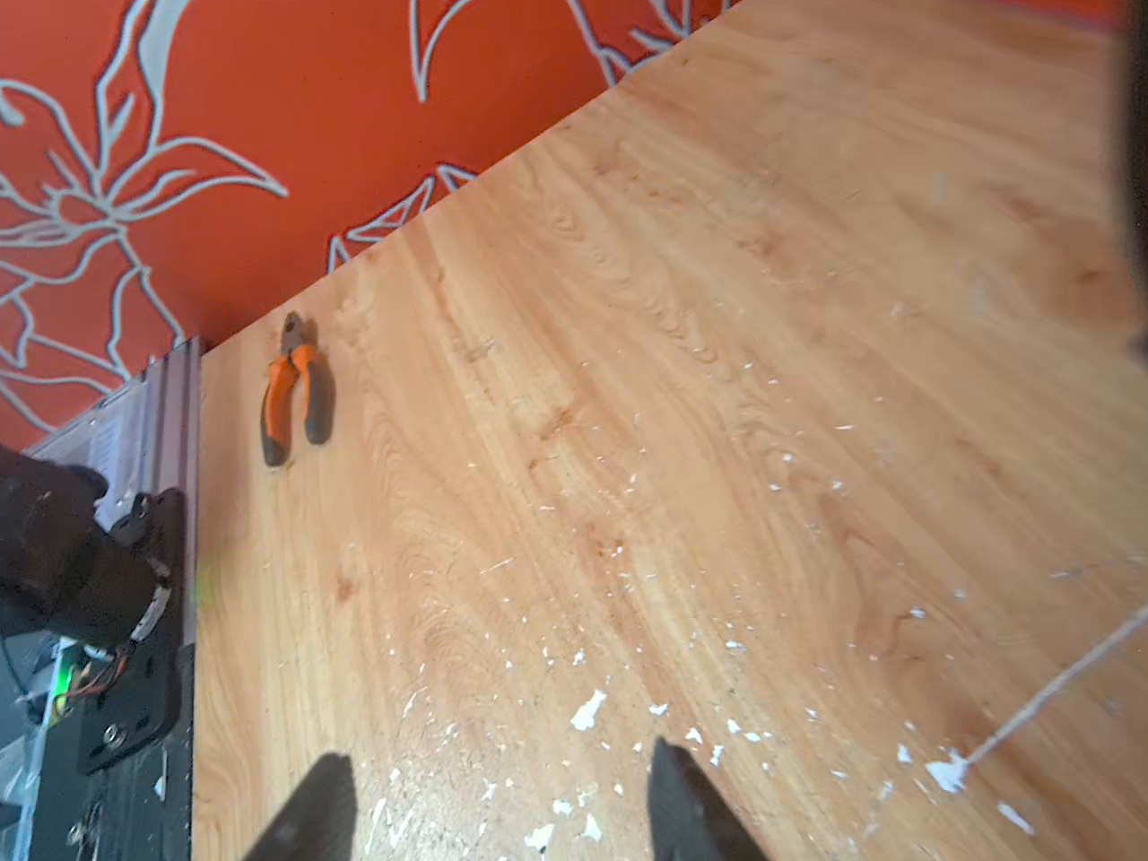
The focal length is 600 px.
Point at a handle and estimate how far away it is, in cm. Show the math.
Pixel: (282, 376)
Edge pixels: (271, 466), (282, 357)
Apparent size = √((282 - 271)² + (466 - 357)²) = 110 px
True size ≈ 9.1 cm
Distance from the camera = focal length · true size / apparent size = 600 · 9.1 / 110 = 49.6 cm
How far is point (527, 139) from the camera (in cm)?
63.3
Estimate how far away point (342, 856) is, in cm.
9.6
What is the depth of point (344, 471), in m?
0.44
